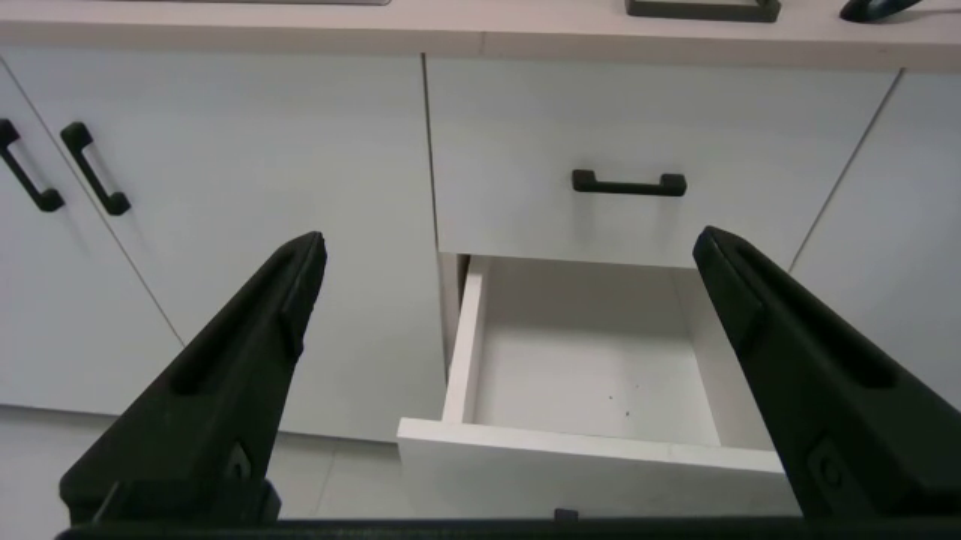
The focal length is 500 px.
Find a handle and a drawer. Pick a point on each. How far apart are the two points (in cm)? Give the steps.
Handle: pixel (75, 135), depth ~ 47.2 cm
Drawer: pixel (753, 129), depth ~ 41.6 cm
Offset in the image plane ~ 61.9 cm
Depth offset = 47.2 - 41.6 = 5.6 cm
Straight-line distance = sqrt(offset in the image plane**2 + depth offset**2) = sqrt(61.9**2 + 5.6**2) = 62.2 cm
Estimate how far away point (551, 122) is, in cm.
42.6
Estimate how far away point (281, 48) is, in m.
0.391
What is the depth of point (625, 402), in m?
0.593
